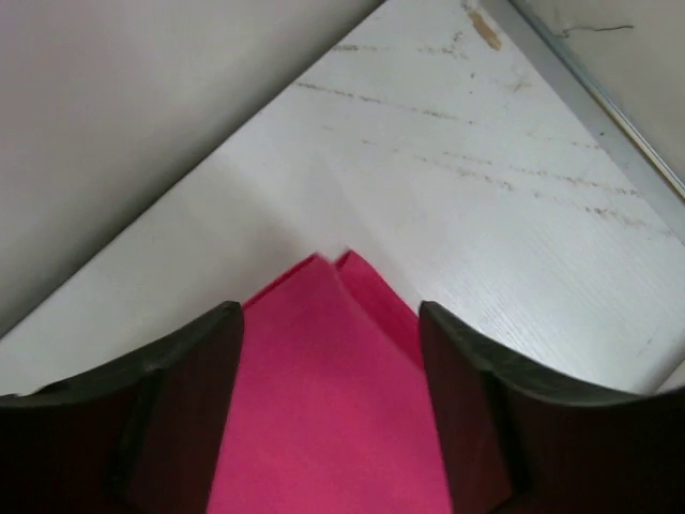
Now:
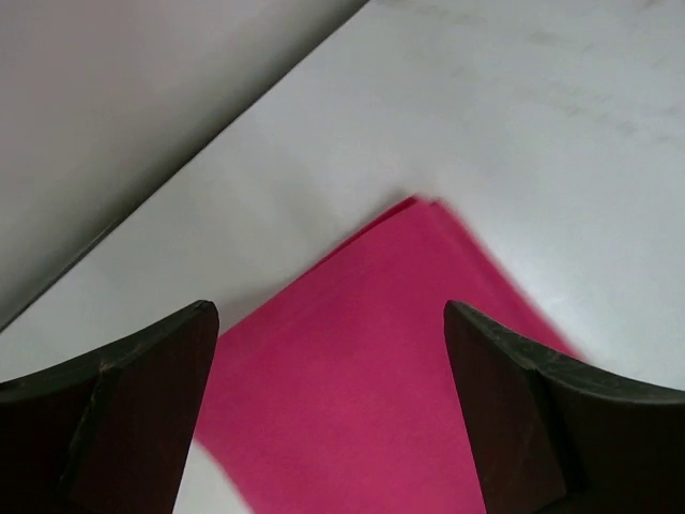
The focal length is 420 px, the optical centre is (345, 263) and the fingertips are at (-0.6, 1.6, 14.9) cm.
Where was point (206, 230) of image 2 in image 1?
[167, 266]
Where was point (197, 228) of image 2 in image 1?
[160, 265]
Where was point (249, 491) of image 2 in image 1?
out of view
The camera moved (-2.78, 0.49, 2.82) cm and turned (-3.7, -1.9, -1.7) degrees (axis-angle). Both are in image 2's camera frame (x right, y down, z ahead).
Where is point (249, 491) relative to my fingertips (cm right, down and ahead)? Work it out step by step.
Match in image 1: out of view, so can't triangulate
Estimated depth ≈ 25.8 cm
Right of the camera ≈ -6.0 cm
Down from the camera ≈ 14.2 cm
Offset = (right, down, depth) - fingertips = (-6.0, 14.2, 25.8) - (-0.6, 1.6, 14.9) = (-5.4, 12.6, 10.9) cm
Would closing now pinch that exact spot? no
